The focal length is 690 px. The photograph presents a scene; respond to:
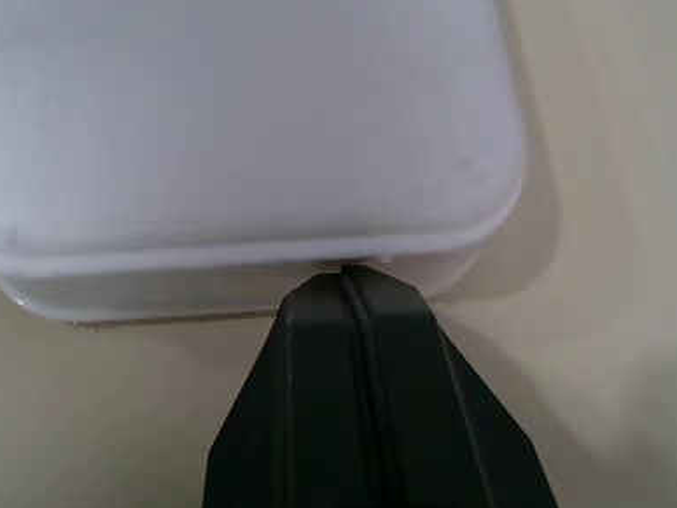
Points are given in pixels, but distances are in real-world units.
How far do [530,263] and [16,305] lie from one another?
0.083 metres

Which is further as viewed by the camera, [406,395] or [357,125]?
[357,125]

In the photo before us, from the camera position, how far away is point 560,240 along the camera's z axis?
118 mm

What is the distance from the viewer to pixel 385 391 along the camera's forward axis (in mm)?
66

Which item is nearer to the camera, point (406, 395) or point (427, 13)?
point (406, 395)

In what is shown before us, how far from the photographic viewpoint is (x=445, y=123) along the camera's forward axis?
0.093 metres

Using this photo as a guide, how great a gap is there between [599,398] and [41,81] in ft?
0.305

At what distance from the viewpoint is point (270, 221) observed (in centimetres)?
8.5

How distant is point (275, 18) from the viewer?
0.304ft

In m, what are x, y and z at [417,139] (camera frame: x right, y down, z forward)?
(0.010, -0.015, 0.091)

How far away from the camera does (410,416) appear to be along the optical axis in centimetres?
6.4

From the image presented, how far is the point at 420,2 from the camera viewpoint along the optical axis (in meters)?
0.097

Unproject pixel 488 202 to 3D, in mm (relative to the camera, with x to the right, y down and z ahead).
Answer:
(19, -7, 91)

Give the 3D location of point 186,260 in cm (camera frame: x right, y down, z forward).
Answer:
(-1.9, 0.1, 8.4)

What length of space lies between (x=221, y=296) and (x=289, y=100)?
0.093ft

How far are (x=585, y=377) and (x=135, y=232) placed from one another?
0.072m

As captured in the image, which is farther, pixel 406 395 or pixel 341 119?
pixel 341 119

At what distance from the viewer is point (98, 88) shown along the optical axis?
0.086m

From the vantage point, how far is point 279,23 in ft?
0.303

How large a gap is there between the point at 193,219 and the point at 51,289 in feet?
0.068

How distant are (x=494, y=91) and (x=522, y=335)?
0.129 ft
